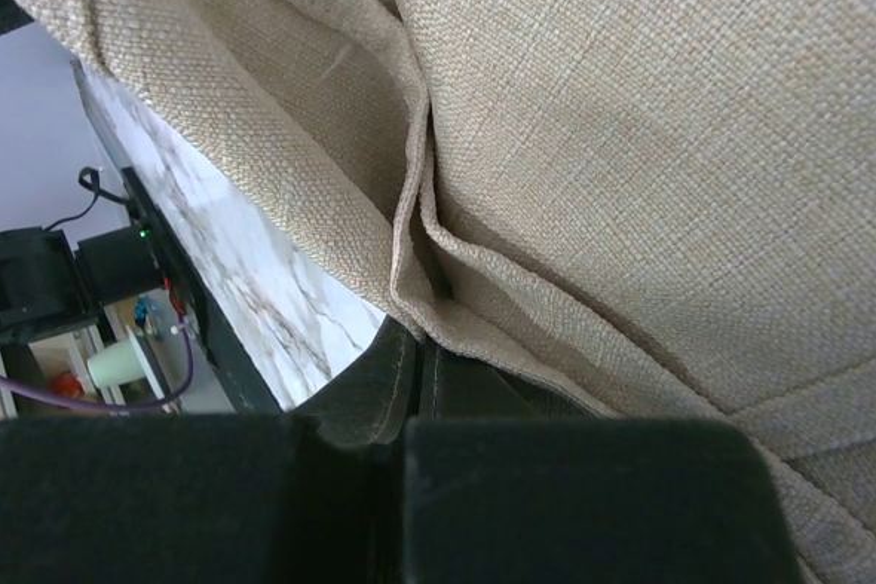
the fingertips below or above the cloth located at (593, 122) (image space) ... below
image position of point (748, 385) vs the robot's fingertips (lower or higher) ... lower
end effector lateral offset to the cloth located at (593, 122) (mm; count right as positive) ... +26
